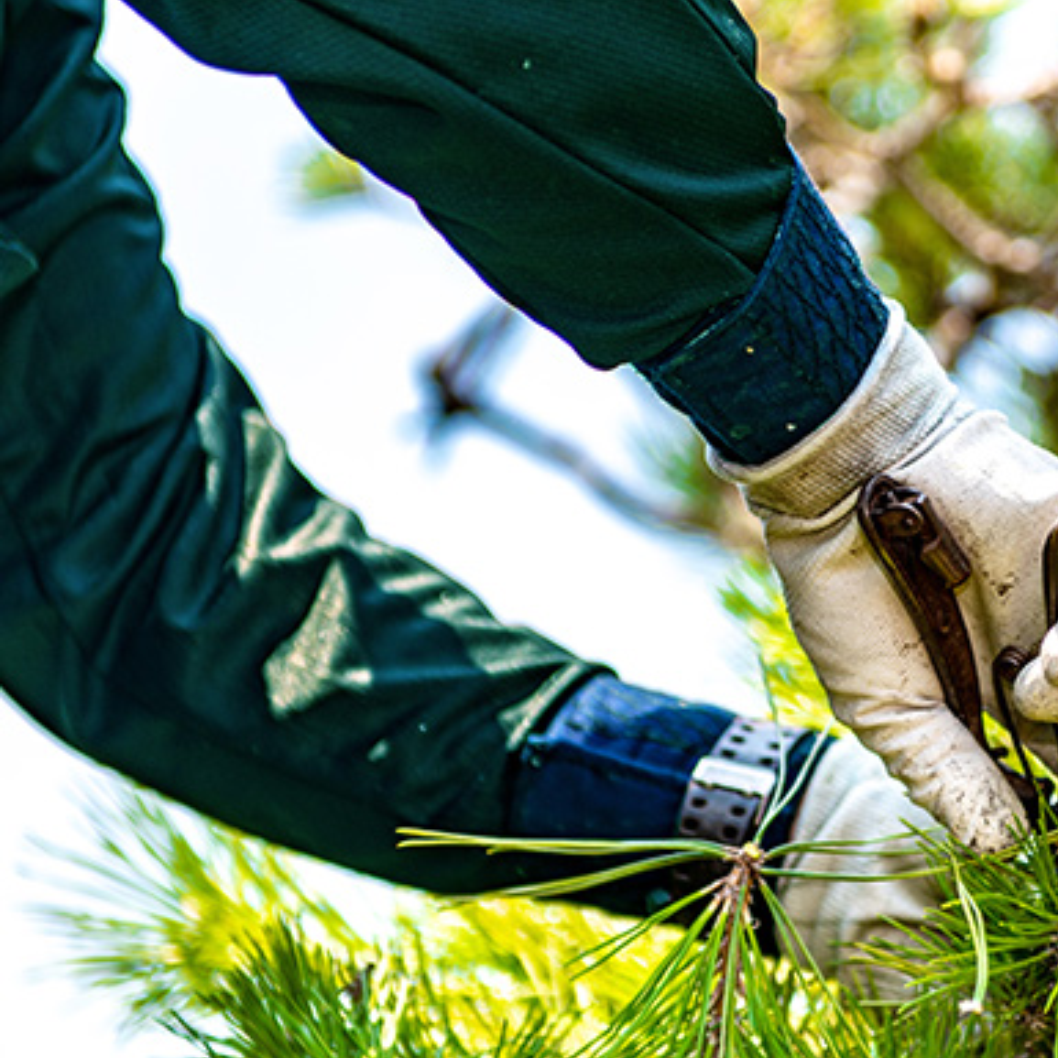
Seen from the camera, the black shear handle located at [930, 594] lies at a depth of 92.7 cm.
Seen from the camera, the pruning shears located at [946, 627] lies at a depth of 93.2 cm.
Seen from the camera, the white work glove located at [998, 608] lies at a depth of 94.6 cm.
